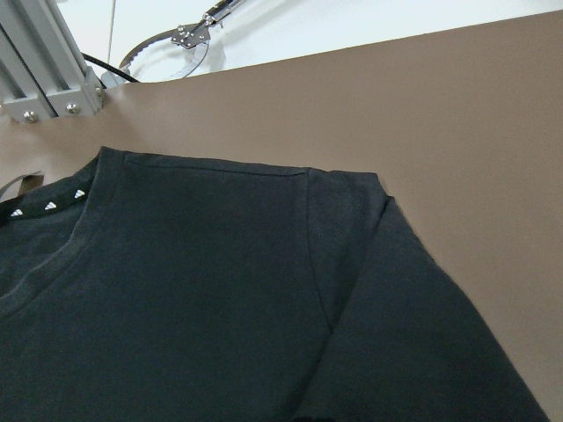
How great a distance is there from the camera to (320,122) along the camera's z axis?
31.0cm

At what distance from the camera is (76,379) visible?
0.21m

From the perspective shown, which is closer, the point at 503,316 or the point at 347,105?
the point at 503,316

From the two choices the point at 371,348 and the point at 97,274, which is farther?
the point at 97,274

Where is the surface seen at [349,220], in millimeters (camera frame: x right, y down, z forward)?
(42, 6, 253)

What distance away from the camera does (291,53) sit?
1.625 feet

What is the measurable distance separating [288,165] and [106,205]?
0.411 ft

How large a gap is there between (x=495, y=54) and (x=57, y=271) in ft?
1.23

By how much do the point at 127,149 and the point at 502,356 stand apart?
0.900 ft

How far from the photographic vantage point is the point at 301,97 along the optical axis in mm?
327

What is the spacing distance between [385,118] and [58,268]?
248mm

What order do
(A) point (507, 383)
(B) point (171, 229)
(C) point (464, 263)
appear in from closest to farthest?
(A) point (507, 383) → (C) point (464, 263) → (B) point (171, 229)

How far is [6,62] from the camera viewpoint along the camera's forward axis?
279 mm

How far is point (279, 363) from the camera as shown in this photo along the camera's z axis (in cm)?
20.8

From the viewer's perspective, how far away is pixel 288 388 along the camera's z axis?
0.20 metres

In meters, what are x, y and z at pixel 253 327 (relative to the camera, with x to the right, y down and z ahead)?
(-0.016, 0.064, 0.220)

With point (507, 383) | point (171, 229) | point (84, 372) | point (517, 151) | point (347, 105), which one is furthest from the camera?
point (347, 105)

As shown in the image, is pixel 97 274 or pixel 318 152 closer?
pixel 97 274

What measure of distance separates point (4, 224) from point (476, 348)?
29.3cm

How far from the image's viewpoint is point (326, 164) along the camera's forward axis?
288 mm

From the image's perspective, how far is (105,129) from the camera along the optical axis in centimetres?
31.5

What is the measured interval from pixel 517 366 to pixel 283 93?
24.4 centimetres

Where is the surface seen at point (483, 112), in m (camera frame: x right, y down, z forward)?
(0.152, -0.073, 0.307)
